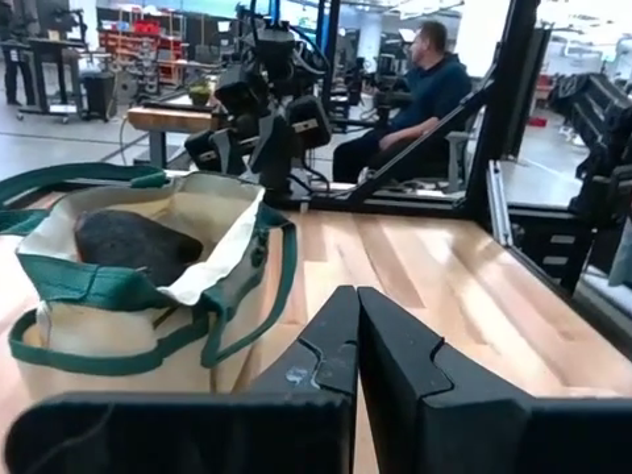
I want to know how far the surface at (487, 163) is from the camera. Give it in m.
0.731 metres

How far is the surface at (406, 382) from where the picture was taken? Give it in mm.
63 millimetres

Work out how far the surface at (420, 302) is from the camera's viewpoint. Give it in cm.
49.0 centimetres

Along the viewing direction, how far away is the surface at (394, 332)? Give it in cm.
7.8 centimetres

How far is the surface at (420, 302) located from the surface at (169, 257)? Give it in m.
0.306 metres

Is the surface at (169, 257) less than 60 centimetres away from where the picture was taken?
yes

